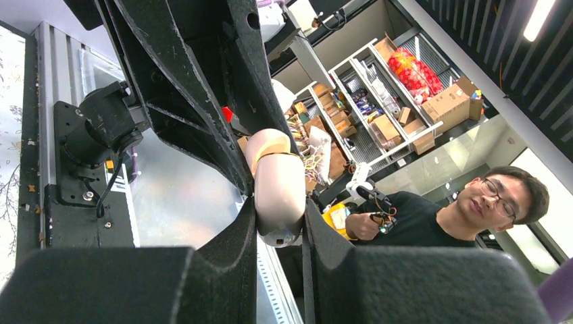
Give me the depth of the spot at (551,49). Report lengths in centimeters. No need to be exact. 292 centimetres
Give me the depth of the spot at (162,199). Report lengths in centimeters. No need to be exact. 58 centimetres
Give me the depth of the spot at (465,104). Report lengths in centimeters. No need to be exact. 349 centimetres
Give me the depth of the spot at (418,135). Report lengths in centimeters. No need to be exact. 357 centimetres
